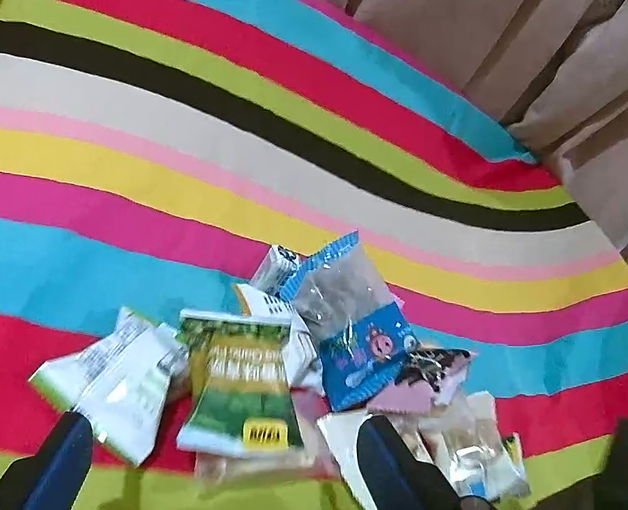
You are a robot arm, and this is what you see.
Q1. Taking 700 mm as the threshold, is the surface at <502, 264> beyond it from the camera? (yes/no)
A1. no

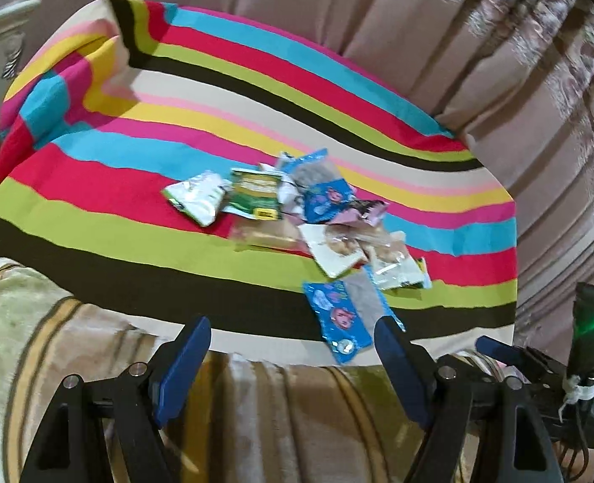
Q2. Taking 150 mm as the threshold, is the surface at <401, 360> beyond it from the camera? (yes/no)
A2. no

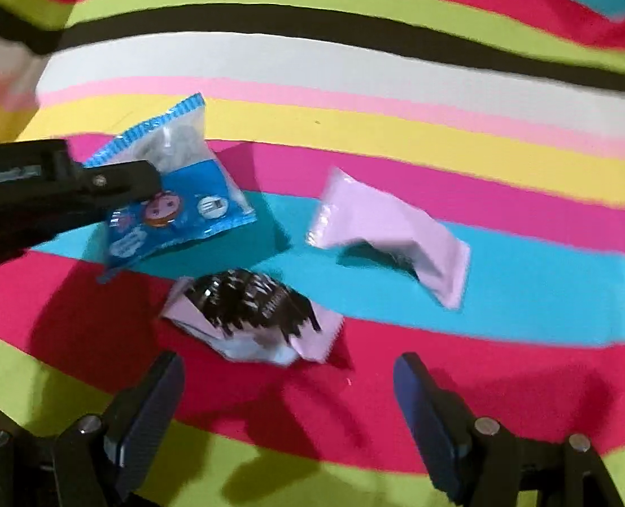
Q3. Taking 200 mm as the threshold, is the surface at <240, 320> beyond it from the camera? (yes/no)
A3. no

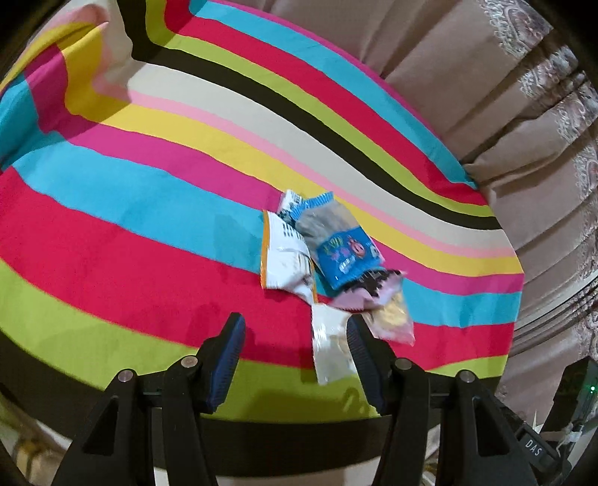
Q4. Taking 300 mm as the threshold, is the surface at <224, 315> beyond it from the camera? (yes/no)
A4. no

